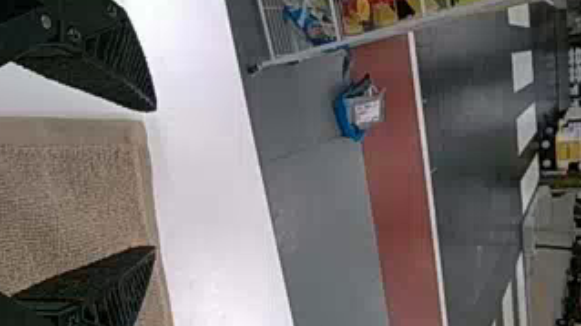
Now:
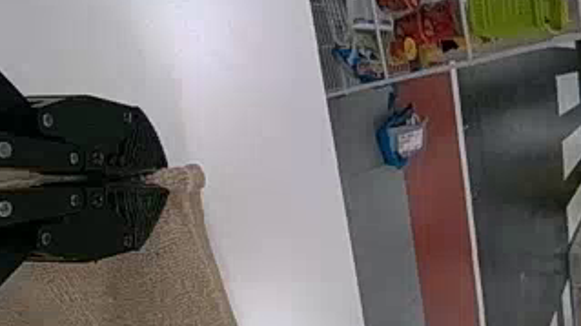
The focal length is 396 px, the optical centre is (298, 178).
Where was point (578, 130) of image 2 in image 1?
[531, 107]
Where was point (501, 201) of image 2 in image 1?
[459, 176]
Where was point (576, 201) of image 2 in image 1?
[529, 176]
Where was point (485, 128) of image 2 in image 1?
[443, 103]
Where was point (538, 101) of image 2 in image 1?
[494, 77]
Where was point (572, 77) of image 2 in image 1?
[526, 55]
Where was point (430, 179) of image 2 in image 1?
[389, 153]
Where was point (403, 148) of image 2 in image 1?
[360, 119]
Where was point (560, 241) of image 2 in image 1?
[514, 214]
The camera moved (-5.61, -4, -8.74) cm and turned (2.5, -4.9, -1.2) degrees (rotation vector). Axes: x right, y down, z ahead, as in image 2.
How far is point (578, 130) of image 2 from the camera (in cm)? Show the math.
In image 1: (531, 107)
Lens distortion: small
Without the rotation = (531, 107) rotated by (-2.5, 4.9, 1.2) degrees = (579, 127)
Parallax in y = 127 - 130 = -3 px, too small to triangulate
Estimated depth ≈ 651.7 cm
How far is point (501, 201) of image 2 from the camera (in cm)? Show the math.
In image 1: (459, 176)
Lens distortion: small
Without the rotation = (459, 176) rotated by (-2.5, 4.9, 1.2) degrees = (500, 197)
Parallax in y = 197 - 201 = -4 px, too small to triangulate
Estimated depth ≈ 344.1 cm
